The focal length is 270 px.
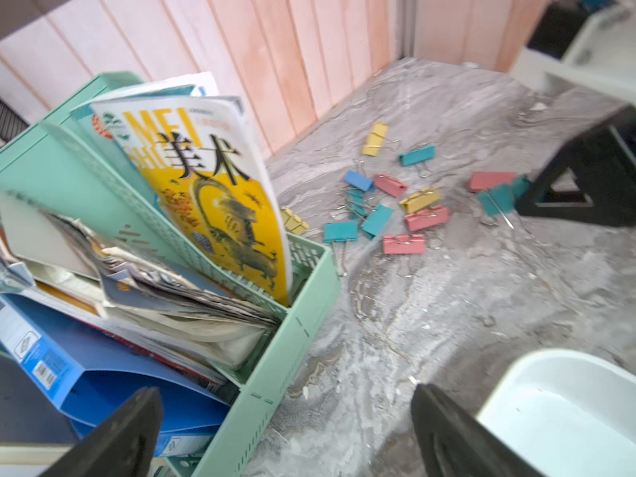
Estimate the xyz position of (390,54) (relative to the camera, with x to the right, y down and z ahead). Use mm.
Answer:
(170, -418, 685)

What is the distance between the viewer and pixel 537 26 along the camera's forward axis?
20.9 cm

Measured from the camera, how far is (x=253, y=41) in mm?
472

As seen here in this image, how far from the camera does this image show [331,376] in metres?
0.310

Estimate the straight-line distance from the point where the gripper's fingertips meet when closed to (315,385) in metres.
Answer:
0.239

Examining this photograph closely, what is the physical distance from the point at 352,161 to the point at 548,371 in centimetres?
37.2

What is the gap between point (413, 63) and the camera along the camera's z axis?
0.648 metres

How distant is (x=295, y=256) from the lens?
1.202 feet

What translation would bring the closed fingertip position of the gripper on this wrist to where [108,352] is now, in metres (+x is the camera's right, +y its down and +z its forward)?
(-0.127, 0.018, 0.066)

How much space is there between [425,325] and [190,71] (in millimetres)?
501

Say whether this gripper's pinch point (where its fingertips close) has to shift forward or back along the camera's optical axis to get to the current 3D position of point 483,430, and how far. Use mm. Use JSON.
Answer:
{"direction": "back", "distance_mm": 20}

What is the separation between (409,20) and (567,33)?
55.6 centimetres

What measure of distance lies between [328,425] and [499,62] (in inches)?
27.21

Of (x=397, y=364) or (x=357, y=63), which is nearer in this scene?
(x=397, y=364)

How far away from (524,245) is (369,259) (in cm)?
18.1

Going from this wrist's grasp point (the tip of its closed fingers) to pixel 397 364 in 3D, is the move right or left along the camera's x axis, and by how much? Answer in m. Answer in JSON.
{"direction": "right", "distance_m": 0.097}

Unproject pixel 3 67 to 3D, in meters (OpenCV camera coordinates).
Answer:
(-0.395, -0.203, 0.294)

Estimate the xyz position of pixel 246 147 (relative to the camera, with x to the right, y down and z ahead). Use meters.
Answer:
(-0.060, -0.070, 0.215)

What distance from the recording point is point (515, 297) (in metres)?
0.325

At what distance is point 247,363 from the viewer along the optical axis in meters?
0.328

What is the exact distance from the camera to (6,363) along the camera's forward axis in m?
0.176

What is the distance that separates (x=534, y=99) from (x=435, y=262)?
1.132 ft

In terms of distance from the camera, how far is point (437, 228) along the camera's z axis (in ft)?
1.291

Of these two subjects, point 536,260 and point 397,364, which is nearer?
point 397,364

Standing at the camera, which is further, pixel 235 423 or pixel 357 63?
pixel 357 63

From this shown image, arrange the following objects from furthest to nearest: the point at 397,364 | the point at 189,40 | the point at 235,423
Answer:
the point at 189,40
the point at 397,364
the point at 235,423

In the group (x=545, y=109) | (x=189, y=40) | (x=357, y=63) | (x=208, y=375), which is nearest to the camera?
(x=208, y=375)
